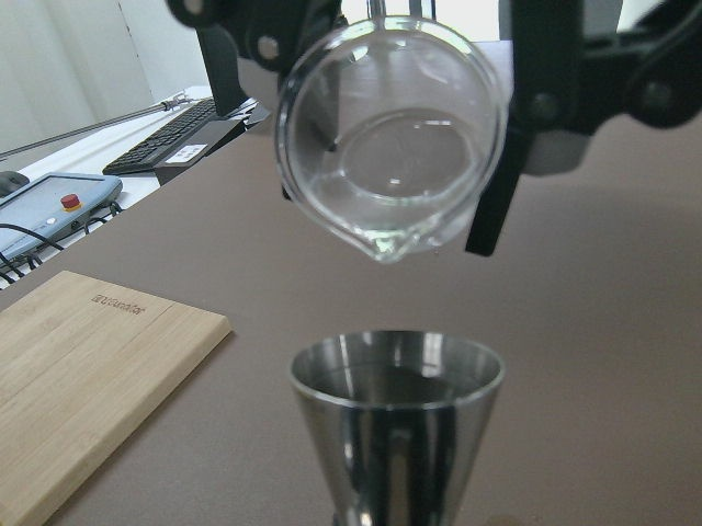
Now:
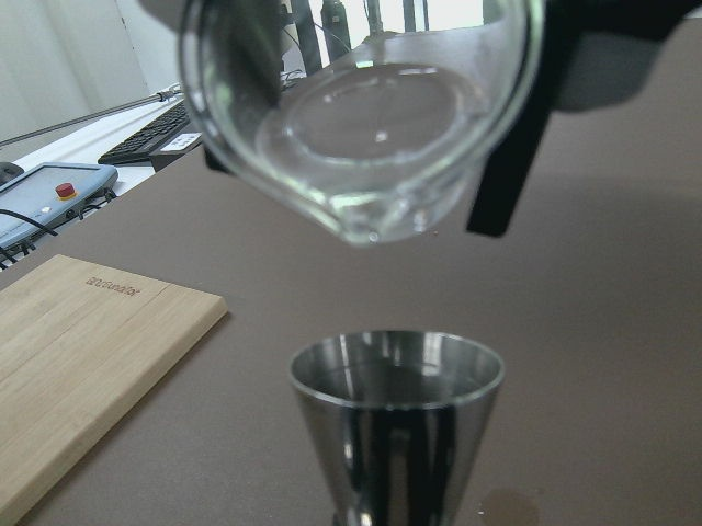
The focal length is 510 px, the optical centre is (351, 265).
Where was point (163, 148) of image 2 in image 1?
[168, 160]
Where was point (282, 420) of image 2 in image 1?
[284, 442]
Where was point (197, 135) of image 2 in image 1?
[202, 149]
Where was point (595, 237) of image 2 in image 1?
[593, 258]
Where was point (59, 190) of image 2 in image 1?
[65, 201]
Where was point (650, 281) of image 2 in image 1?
[648, 304]
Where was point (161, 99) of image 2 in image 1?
[166, 108]
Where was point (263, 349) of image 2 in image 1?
[266, 369]
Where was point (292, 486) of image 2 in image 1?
[294, 509]
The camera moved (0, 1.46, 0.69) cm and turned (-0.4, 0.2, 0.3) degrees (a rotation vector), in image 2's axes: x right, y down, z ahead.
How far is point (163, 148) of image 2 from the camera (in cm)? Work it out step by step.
Match in image 1: (168, 160)
Lens distortion: small
With the camera's turn undone = (168, 160) rotated by (0.4, -0.2, -0.3) degrees = (165, 157)
Parallax in y = 157 − 148 = 9 px, too small to triangulate
Estimated depth ≈ 93.6 cm
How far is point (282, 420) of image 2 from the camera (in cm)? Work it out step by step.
Match in image 1: (284, 442)
Lens distortion: small
With the camera's turn undone = (284, 442) rotated by (0.4, -0.2, -0.3) degrees = (283, 438)
Parallax in y = 438 − 420 = 18 px
Pixels from centre = 438 − 265 = 173 px
Depth = (focal length × move down − pixels from centre × move ahead) ÷ parallax = (510 × 1.46 − 173 × 0.69) ÷ 18 = (744.6 − 119.37) ÷ 18 = 625.23 ÷ 18 = 34.7 cm
